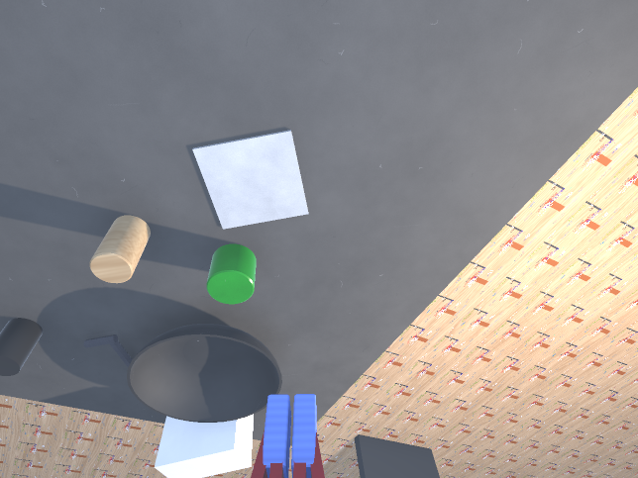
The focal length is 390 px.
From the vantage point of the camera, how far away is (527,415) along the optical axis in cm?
191.7

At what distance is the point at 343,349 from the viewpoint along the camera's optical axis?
18.86 inches

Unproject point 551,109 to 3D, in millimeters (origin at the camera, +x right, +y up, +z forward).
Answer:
(187, 105, 313)

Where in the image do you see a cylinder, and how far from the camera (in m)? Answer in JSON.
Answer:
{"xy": [232, 274], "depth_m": 0.339}

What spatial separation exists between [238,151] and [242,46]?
7.8cm

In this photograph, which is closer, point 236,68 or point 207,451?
point 236,68

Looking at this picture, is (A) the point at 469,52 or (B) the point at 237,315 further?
(B) the point at 237,315

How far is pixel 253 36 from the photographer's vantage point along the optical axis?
26.3cm

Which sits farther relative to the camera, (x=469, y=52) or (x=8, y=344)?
(x=8, y=344)

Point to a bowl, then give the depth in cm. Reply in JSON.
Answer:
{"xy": [204, 374], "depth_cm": 47.9}

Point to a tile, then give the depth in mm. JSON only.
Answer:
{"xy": [253, 179], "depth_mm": 326}

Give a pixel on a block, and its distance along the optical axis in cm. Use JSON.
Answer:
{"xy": [204, 448], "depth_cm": 46.0}

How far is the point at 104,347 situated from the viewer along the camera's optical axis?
0.441 meters

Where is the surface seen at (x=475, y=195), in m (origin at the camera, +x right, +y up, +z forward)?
(0.143, 0.040, 0.357)

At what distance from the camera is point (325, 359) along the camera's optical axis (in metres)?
0.488

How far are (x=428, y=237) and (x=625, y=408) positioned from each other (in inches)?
89.61

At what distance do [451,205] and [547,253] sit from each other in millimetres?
1106

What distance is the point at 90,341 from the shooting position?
0.425 metres

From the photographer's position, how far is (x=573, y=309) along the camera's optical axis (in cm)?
145.5

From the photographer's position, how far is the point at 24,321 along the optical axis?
0.401m

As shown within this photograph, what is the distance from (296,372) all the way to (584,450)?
99.10 inches
